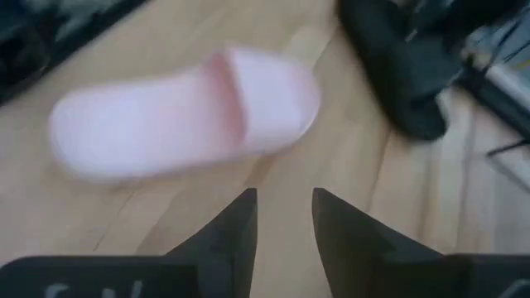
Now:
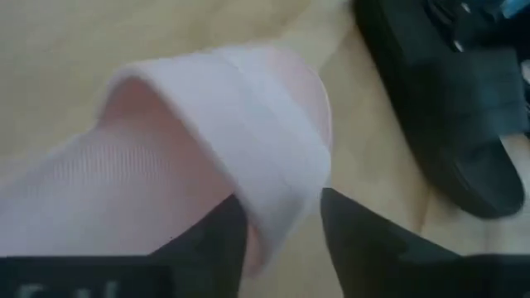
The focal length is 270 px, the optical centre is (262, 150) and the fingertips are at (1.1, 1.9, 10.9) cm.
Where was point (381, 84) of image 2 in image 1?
[361, 64]
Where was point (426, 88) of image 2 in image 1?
[383, 66]
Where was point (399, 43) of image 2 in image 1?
[367, 38]
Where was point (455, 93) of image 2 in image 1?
[399, 69]
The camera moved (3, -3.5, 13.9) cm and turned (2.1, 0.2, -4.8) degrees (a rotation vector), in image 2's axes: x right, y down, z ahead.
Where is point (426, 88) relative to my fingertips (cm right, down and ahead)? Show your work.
Same point in image 1: (383, 66)
Lens distortion: small
With the camera's turn undone = (383, 66) rotated by (-2.1, -0.2, 4.8) degrees = (387, 87)
Parallax in x = 387 - 426 = -39 px
Pixels from centre = 387 - 262 = 125 px
Depth = (focal length * move right - pixels from centre * move ahead) / parallax = (270 * 3 - 125 * 13.9) / (-39) = (810 - 1737.5) / (-39) = -927.5 / (-39) = 23.8 cm
Right of the camera: about 14.6 cm
Down from the camera: about -5.6 cm
Offset = (right, down, depth) - fingertips = (14.6, -5.6, 23.8) - (1.1, 1.9, 10.9) = (13.5, -7.5, 12.9) cm
Between the fingers? no
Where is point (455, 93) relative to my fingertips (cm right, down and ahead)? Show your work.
Same point in image 1: (399, 69)
Lens distortion: small
With the camera's turn undone = (399, 69) rotated by (-2.1, -0.2, 4.8) degrees = (402, 91)
Parallax in x = 402 - 455 = -53 px
Pixels from centre = 402 - 262 = 140 px
Depth = (focal length * move right - pixels from centre * move ahead) / parallax = (270 * 3 - 140 * 13.9) / (-53) = (810 - 1946) / (-53) = -1136 / (-53) = 21.4 cm
Right of the camera: about 15.6 cm
Down from the camera: about -4.6 cm
Offset = (right, down, depth) - fingertips = (15.6, -4.6, 21.4) - (1.1, 1.9, 10.9) = (14.5, -6.5, 10.5) cm
Between the fingers? no
